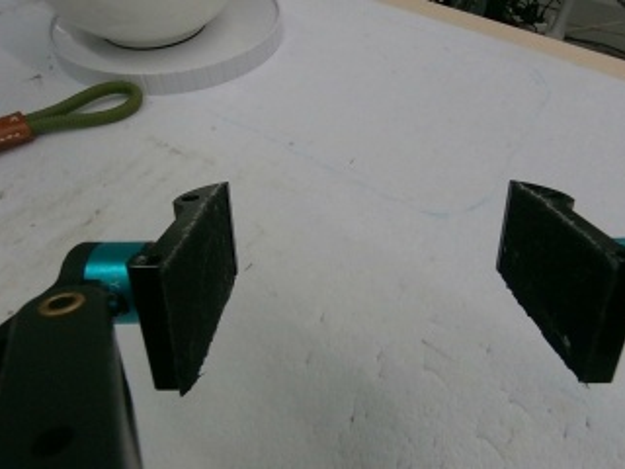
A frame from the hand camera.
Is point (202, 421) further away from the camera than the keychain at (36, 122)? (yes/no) no
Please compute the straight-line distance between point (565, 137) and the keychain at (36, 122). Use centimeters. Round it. I'd say 31 centimeters.
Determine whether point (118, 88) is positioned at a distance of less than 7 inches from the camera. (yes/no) no
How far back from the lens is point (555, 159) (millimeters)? 240 millimeters.
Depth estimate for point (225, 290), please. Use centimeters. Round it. I'd say 11 centimeters.
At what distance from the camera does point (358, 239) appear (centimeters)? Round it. It's about 21 centimeters away.
